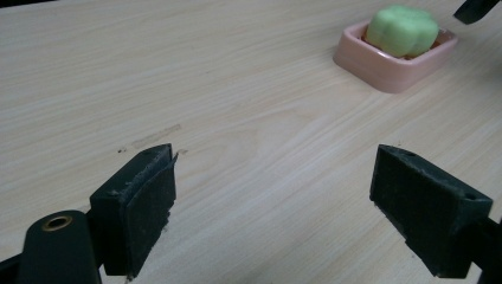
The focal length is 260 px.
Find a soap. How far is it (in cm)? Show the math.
Location: (403, 28)
Opposite edges: (375, 16), (431, 44)
Size in the image = √((431 − 375)² + (44 − 16)²) = 63 px
True size ≈ 6.4 cm
Depth = focal length × true size ÷ size in the image = 260 × 6.4 ÷ 63 = 26.4 cm
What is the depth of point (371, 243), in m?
0.16
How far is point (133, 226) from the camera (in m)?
0.07
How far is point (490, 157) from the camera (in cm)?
21.6
